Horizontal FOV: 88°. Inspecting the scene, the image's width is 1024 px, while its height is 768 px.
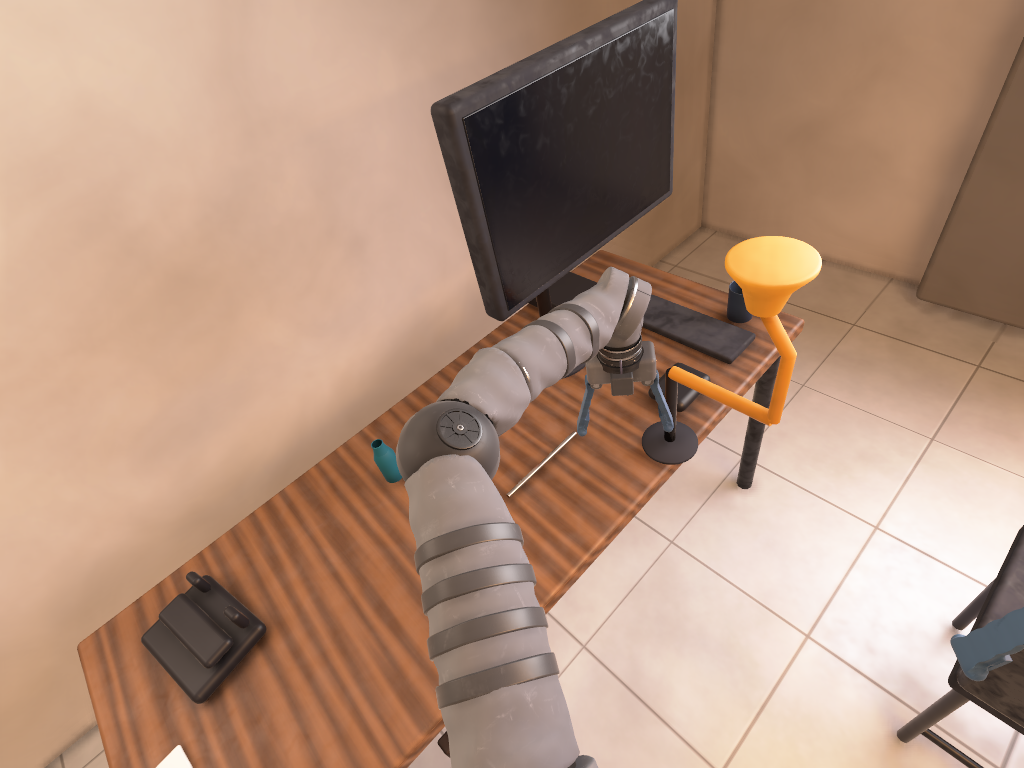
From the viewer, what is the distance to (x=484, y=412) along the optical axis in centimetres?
50.4

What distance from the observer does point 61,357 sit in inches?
48.87

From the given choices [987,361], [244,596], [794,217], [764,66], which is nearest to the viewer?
[244,596]

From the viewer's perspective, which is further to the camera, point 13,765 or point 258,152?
point 13,765

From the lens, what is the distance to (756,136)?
8.361 ft

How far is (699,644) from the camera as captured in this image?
1559 millimetres

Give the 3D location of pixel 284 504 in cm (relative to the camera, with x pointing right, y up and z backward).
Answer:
(-53.7, -28.5, -126.0)

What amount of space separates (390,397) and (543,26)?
137.5 cm

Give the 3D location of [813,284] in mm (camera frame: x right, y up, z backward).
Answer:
(1446, 477, -2558)

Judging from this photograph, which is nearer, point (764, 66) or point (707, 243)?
point (764, 66)

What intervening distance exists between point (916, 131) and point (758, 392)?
56.81 inches

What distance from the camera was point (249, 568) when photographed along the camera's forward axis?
45.41 inches

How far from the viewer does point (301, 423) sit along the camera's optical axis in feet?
5.818

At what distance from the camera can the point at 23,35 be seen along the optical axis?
991 mm

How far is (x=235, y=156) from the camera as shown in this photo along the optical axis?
4.304ft

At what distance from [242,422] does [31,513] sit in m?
0.522

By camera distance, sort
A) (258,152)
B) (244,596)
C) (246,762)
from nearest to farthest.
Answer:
(246,762), (244,596), (258,152)

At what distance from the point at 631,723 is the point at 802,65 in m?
2.553

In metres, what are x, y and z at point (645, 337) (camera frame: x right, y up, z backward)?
(0.358, 0.125, -1.431)

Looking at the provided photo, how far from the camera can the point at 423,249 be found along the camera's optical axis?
1815mm

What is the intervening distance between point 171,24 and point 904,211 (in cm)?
266.7

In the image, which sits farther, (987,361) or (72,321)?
(987,361)

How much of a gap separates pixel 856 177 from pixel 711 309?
148.5 cm
